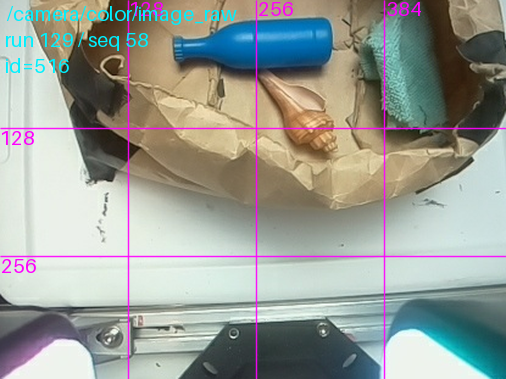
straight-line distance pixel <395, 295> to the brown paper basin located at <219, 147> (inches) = 7
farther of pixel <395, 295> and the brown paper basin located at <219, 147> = pixel <395, 295>
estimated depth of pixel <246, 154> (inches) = 7
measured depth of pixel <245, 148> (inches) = 7
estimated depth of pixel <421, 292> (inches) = 12
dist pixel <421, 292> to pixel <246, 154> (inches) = 8
